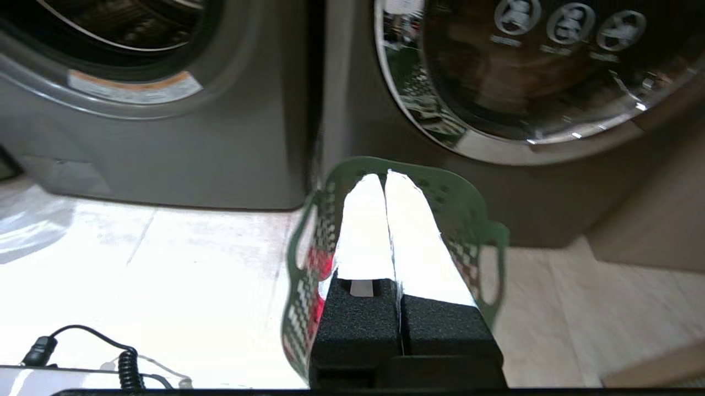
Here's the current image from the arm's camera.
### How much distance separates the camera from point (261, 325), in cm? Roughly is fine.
73 centimetres from the camera.

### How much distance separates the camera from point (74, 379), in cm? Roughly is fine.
42 centimetres from the camera.

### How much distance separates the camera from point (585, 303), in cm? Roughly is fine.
83 centimetres from the camera.

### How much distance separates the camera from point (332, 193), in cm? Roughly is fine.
63 centimetres from the camera.

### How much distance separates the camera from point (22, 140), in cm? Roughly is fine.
73 centimetres from the camera.

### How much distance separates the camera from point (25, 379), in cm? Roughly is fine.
42 centimetres from the camera.

